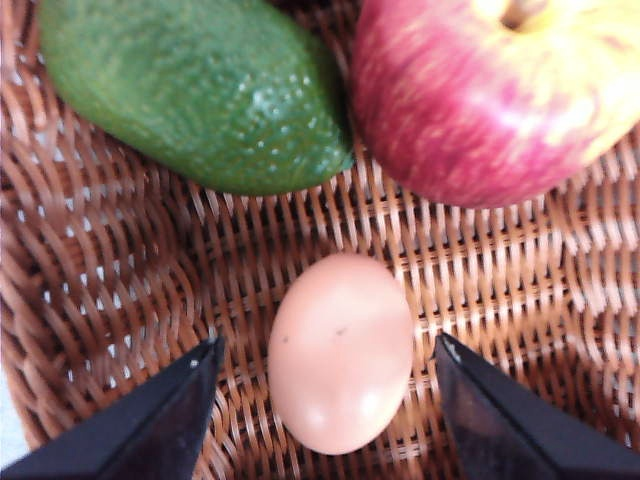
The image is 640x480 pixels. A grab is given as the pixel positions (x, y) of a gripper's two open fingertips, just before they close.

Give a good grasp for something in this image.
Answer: [[240, 325], [433, 339]]

